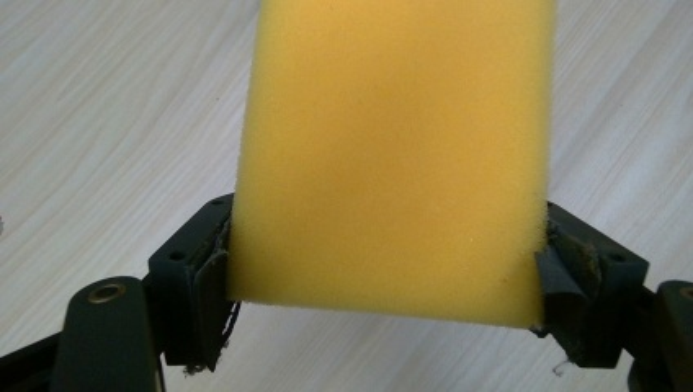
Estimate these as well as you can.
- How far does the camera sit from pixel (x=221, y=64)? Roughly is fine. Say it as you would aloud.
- Twenty-six centimetres.
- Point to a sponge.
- (x=393, y=154)
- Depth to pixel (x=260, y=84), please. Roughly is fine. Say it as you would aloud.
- Eight centimetres.
